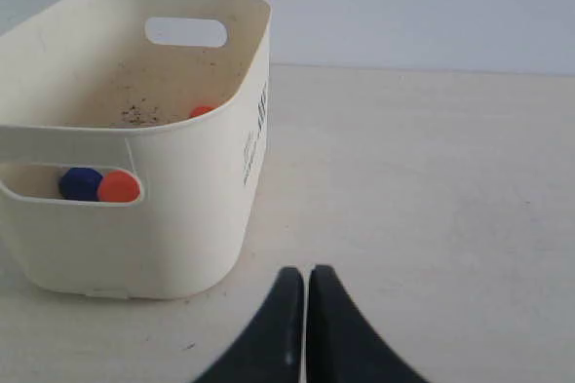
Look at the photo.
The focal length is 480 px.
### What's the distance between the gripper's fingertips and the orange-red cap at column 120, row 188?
30.5 centimeters.

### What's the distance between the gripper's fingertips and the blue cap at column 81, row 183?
33.3 centimeters.

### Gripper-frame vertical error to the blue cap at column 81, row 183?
Down by 7.4 centimeters.

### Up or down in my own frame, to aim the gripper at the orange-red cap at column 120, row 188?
Down.

